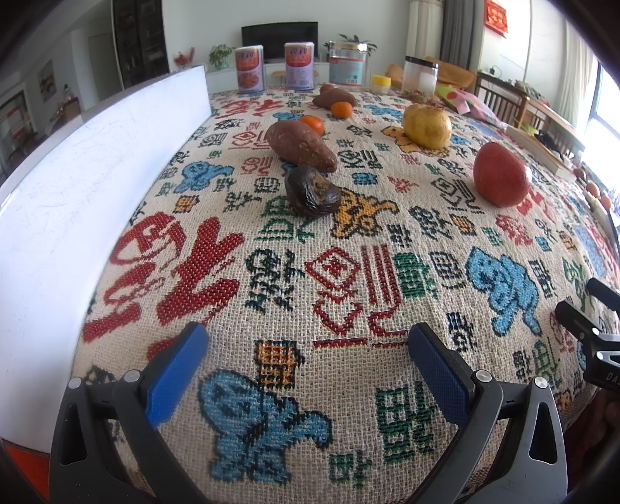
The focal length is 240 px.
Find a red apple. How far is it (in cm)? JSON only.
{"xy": [502, 175], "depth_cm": 15.2}
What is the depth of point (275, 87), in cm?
47.2
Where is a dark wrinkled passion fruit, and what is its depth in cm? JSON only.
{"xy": [312, 190], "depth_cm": 14.5}
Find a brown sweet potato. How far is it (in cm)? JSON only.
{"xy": [300, 145], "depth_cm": 18.3}
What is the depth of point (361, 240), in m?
0.149
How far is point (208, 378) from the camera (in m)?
0.095
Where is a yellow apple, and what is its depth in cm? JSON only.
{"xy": [426, 126], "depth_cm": 22.3}
